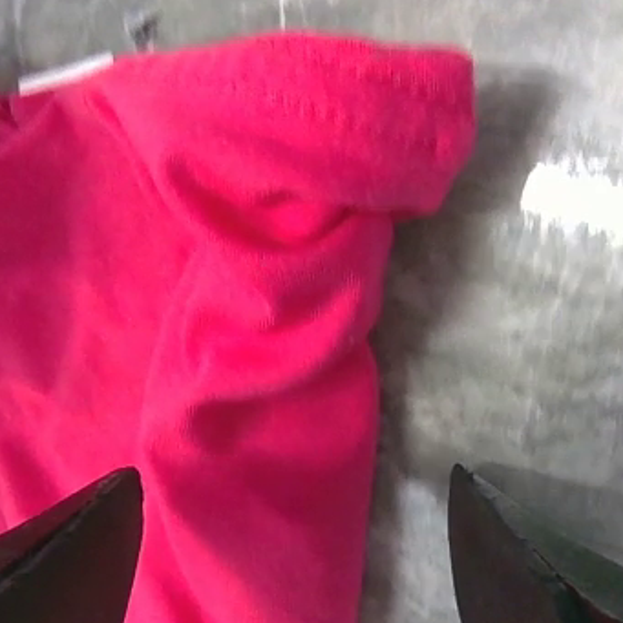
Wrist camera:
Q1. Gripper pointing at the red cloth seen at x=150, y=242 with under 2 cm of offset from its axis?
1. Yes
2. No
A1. 2. No

